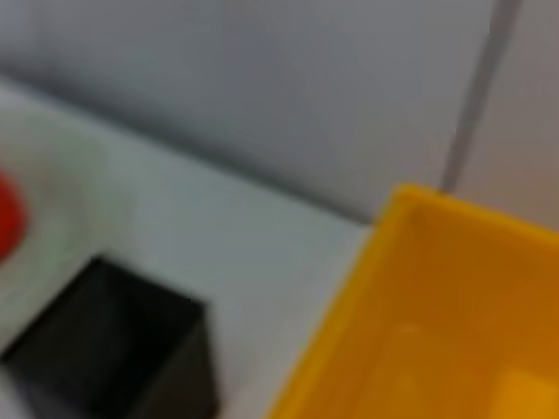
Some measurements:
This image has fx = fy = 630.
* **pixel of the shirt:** No shirt visible.
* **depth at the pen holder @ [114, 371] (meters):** 0.388
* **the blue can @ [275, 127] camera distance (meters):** Blue can not found.
